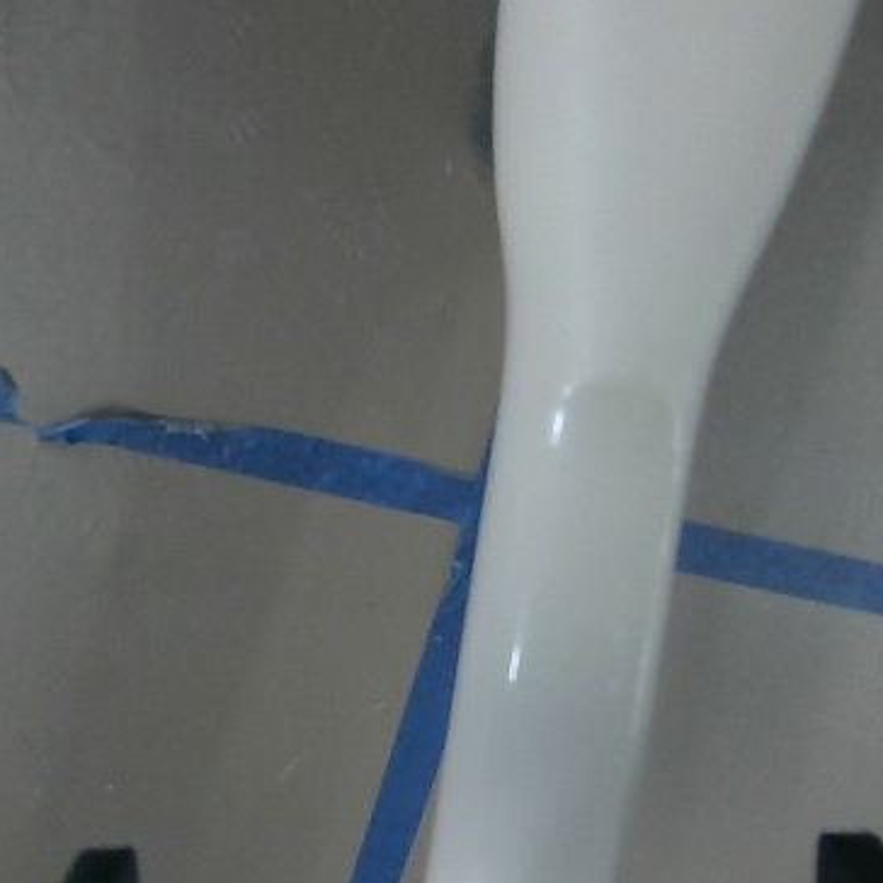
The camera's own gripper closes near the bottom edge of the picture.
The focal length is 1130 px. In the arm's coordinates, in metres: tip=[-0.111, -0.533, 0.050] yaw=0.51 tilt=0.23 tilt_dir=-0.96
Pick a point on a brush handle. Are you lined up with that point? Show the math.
Brush handle: at (624, 365)
Spot straight below the gripper: (469, 867)
Gap right in the picture ≈ 0.019 m
Gap up in the picture ≈ 0.072 m
Picture right, in the arm's axes = (cos(yaw), sin(yaw)) = (cos(0.51), sin(0.51)) = (0.873, 0.488)
Picture up, in the arm's axes = (-sin(yaw), cos(yaw)) = (-0.488, 0.873)
Move = gap right * picture right + gap up * picture up = 0.019 * (0.873, 0.488) + 0.072 * (-0.488, 0.873) = (-0.019, 0.072) m
New position = tip + move = (-0.111, -0.533) + (-0.019, 0.072) = (-0.130, -0.461) m
Length of the move = sqrt((-0.019)^2 + 0.072^2) = 0.074 m
Lined up (within 0.02 m)? 0.074 >= 0.02, so no
